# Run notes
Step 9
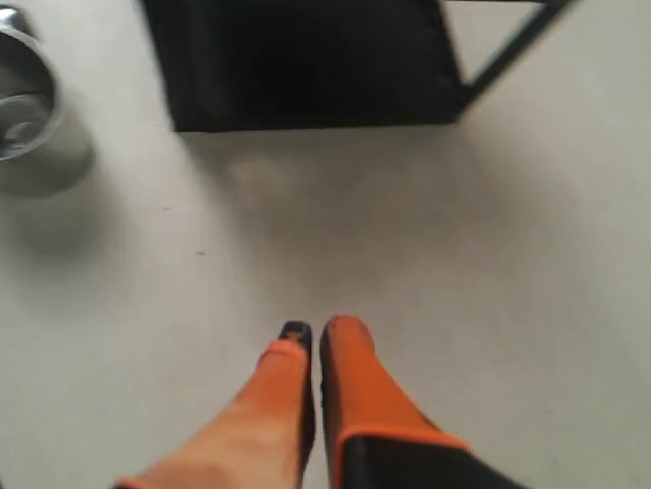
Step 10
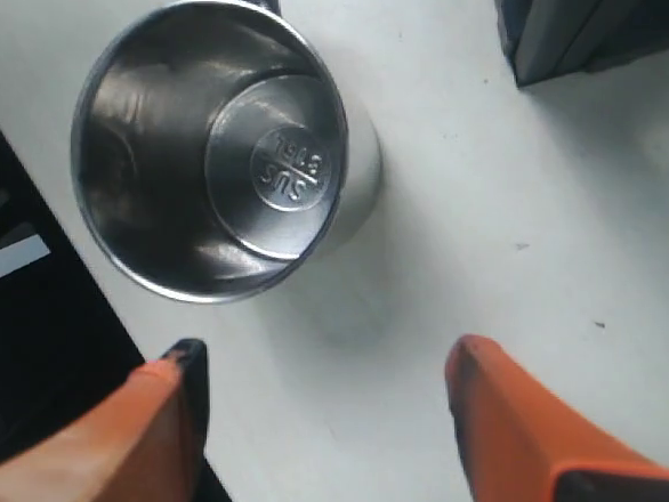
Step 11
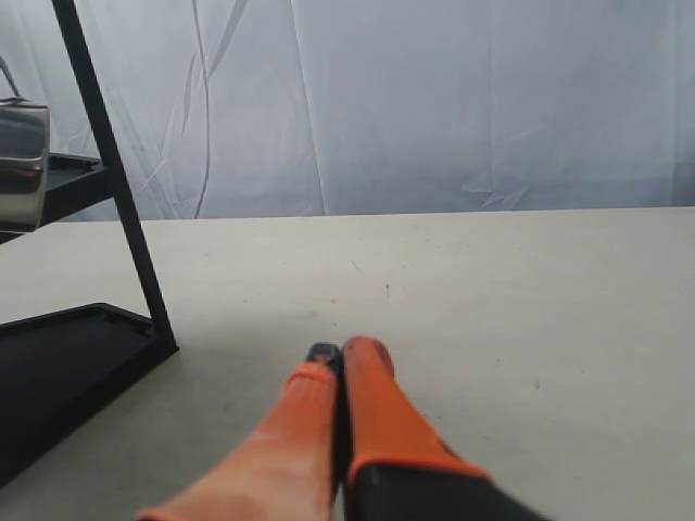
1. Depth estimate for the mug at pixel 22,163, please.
11.4 in
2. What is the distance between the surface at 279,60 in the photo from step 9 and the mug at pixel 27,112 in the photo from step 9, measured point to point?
7.0 in
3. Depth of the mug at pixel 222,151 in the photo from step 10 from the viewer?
8.4 in
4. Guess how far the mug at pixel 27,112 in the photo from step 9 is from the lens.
13.5 in
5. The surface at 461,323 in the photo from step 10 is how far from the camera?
8.3 in
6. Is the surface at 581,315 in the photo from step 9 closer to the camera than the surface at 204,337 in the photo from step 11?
yes
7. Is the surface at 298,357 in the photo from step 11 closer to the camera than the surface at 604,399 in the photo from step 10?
no
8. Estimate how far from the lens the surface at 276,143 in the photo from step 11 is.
30.8 in
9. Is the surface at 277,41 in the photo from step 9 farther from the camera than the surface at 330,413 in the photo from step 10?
yes
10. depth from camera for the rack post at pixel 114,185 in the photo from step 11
15.7 in
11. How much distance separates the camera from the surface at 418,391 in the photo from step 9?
14.0 in
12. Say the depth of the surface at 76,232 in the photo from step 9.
13.2 in
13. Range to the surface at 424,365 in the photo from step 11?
16.8 in
